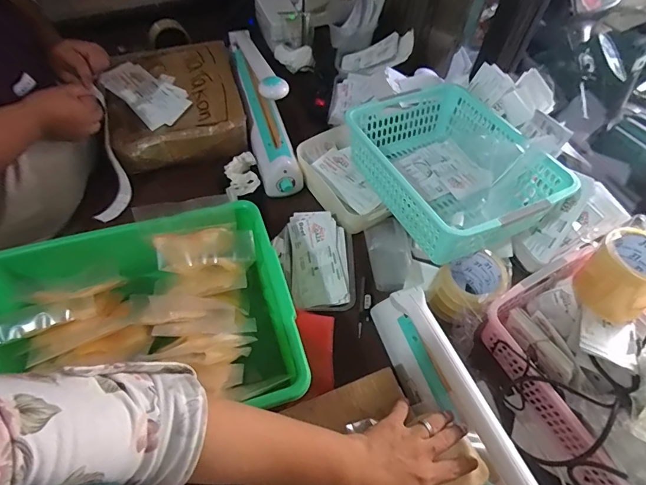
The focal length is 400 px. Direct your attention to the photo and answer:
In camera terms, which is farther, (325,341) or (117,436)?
(325,341)

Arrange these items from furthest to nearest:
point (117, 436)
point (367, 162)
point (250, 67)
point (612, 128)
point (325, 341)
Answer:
point (612, 128)
point (250, 67)
point (367, 162)
point (325, 341)
point (117, 436)

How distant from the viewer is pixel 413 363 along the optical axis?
0.578 meters

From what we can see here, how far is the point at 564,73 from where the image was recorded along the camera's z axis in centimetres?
114.8

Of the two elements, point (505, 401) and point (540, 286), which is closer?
point (505, 401)

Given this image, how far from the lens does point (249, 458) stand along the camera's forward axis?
1.151 feet

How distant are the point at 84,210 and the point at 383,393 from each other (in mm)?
592

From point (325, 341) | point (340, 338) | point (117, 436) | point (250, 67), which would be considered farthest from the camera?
point (250, 67)

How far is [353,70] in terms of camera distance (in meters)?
0.957

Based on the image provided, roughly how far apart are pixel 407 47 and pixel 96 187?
2.293ft

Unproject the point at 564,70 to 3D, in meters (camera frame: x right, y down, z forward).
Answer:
(0.691, -0.492, 1.143)

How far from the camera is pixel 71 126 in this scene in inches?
25.03

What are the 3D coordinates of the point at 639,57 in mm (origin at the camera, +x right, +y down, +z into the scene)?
(1320, -773, 1666)

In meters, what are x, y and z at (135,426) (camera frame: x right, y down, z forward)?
(-0.141, 0.138, 0.300)

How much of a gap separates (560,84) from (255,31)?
887 millimetres

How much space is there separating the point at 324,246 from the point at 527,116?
41.6 centimetres

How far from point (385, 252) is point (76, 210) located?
0.548 metres

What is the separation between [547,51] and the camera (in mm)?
1130

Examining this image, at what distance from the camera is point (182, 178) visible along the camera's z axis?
0.807m

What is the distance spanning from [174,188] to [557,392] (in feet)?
2.444

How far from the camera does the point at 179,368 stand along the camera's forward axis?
373 millimetres

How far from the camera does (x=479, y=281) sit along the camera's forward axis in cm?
68.1
